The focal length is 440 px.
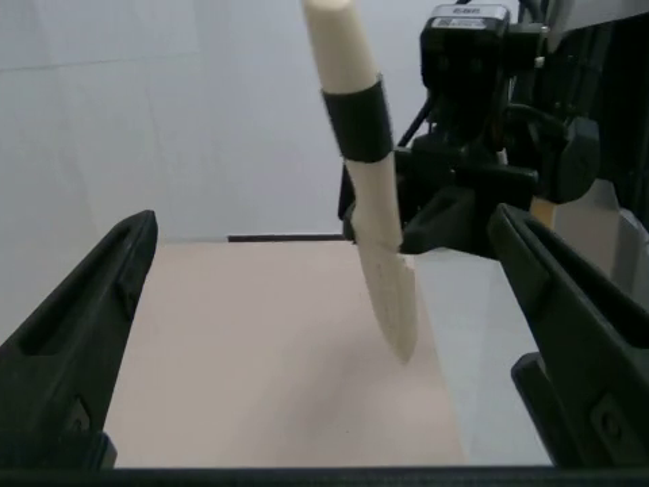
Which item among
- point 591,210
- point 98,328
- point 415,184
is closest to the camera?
point 98,328

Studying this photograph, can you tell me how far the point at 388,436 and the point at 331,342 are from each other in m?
0.189

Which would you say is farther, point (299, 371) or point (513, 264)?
point (299, 371)

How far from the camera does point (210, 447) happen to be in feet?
1.513

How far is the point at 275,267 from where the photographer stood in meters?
0.893

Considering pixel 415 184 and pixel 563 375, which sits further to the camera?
pixel 415 184

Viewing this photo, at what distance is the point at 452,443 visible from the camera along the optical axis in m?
0.457

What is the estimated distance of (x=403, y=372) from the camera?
0.564 meters

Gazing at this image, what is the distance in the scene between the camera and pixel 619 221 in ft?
1.399

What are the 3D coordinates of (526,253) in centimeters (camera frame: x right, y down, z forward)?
(5.0, 0.3, 11.3)

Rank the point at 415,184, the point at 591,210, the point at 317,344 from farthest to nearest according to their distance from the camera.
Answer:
the point at 317,344 > the point at 591,210 > the point at 415,184

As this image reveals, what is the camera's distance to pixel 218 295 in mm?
790

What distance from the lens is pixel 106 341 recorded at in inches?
3.51

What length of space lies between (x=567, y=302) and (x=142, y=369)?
0.604 meters

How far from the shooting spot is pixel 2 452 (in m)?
0.059

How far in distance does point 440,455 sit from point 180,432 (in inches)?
11.03

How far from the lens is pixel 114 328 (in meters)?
0.094

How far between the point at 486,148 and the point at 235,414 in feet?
1.308

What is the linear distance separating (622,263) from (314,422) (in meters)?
0.349

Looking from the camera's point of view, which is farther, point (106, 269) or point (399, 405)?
point (399, 405)

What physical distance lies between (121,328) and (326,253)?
0.852m

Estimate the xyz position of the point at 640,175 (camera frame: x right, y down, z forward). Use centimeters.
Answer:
(28.0, -6.1, 41.1)

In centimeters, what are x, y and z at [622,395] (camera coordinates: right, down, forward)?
(5.2, 2.7, 8.0)
